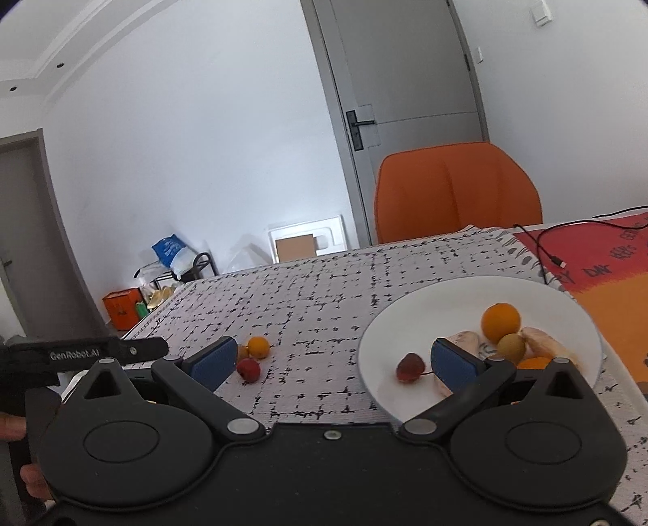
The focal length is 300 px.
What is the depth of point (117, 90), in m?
1.537
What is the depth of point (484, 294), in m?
0.284
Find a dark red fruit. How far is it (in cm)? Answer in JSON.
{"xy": [410, 367], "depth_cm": 22.6}
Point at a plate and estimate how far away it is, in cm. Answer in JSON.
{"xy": [444, 309], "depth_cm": 29.1}
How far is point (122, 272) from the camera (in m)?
2.142
